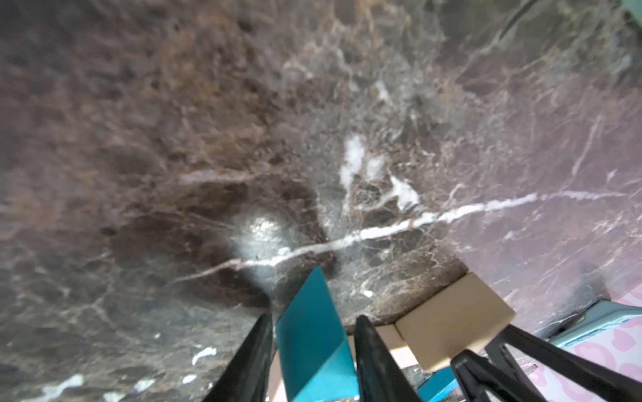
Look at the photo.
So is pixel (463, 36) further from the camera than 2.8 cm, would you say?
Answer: Yep.
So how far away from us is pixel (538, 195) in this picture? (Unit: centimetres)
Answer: Around 12.0 cm.
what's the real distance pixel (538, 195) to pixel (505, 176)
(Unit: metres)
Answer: It comes to 0.039 m.
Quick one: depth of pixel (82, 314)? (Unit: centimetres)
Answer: I'd estimate 6.9 cm.
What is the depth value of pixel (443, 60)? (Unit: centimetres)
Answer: It's roughly 6.3 cm from the lens.
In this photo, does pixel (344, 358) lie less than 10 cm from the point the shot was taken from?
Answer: Yep.
